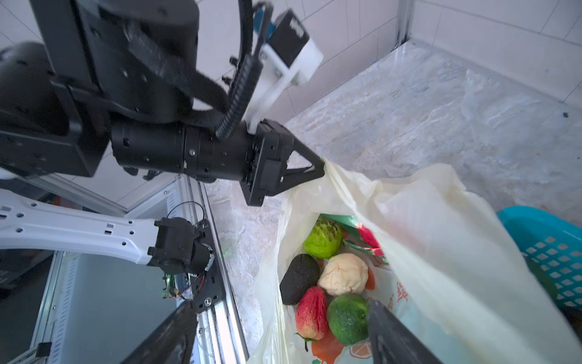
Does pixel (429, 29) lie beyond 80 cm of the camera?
Nope

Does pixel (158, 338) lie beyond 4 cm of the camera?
Yep

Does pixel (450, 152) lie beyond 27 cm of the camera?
Yep

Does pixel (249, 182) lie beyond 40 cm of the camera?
Nope

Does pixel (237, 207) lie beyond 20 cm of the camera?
Yep

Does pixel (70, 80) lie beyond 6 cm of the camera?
Yep

